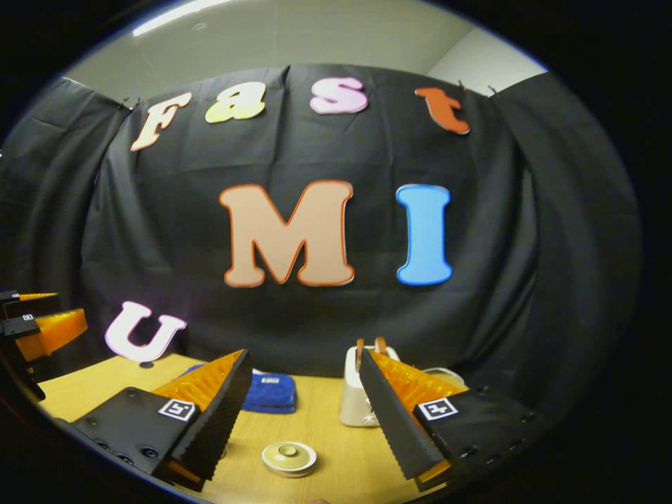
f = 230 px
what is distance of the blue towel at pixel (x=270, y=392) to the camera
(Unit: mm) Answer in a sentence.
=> From the lens, the blue towel at pixel (x=270, y=392) is about 440mm away.
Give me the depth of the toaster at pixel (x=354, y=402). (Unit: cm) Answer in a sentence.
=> The camera sees the toaster at pixel (x=354, y=402) at a depth of 34.9cm.
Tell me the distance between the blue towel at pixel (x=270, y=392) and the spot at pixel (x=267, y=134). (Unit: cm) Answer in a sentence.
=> The real-world distance between the blue towel at pixel (x=270, y=392) and the spot at pixel (x=267, y=134) is approximately 85.6cm.
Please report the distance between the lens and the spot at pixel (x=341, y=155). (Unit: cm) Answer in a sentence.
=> The estimated depth of the spot at pixel (x=341, y=155) from the camera is 62.7cm.
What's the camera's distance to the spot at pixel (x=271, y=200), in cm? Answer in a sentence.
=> From where the picture was taken, the spot at pixel (x=271, y=200) is about 61.1cm away.
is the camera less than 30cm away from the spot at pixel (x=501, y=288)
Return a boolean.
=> false
